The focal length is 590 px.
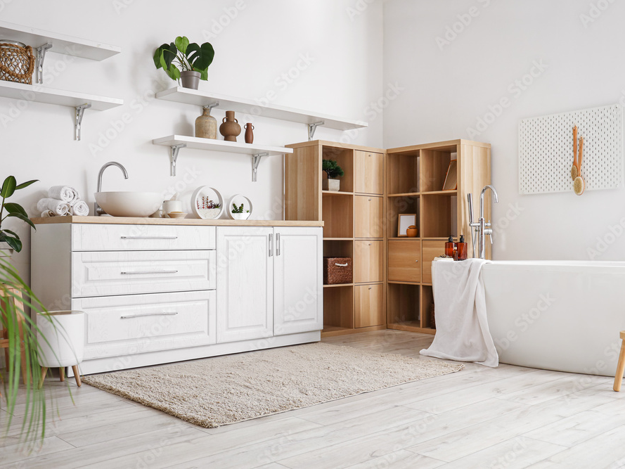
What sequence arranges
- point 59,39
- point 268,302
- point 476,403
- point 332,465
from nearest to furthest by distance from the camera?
point 332,465 < point 476,403 < point 59,39 < point 268,302

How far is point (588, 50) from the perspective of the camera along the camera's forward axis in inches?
167

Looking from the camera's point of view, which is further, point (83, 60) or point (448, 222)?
point (448, 222)

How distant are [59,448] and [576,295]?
259cm

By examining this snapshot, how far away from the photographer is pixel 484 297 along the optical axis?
3511 mm

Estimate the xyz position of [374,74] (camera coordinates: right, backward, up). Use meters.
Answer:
(0.58, -5.58, 1.51)

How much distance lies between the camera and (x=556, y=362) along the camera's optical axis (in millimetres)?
3248

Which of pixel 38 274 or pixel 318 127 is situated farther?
pixel 318 127

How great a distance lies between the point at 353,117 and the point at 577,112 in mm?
1901

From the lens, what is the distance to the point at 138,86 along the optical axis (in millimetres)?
3949

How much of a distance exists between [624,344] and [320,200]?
7.61 feet

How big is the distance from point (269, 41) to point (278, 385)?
9.60 ft

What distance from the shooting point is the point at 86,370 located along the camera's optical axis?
3138 millimetres

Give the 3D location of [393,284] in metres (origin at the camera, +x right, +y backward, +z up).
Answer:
(0.69, -5.04, -0.43)

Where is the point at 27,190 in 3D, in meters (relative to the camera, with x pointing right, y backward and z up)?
(-1.66, -3.44, 0.26)

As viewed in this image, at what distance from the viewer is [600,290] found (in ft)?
10.2

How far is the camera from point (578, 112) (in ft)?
14.1

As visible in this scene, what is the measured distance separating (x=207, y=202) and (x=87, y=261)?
118 cm

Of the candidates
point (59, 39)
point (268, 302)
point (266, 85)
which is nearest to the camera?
point (59, 39)

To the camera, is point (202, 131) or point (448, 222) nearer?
point (202, 131)

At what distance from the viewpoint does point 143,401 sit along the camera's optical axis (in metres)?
2.60

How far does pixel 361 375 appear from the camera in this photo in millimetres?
3114

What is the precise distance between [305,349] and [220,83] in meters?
2.04
